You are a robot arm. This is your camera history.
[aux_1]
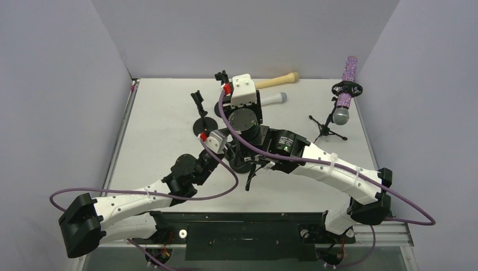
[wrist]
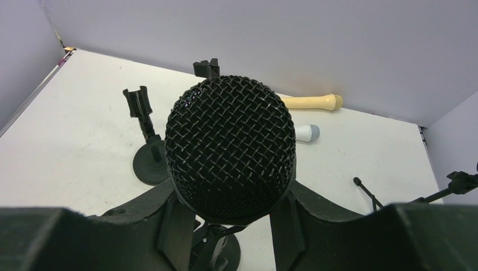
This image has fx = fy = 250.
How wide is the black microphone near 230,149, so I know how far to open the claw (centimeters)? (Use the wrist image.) 5.2 cm
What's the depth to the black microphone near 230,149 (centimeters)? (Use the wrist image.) 8.5 cm
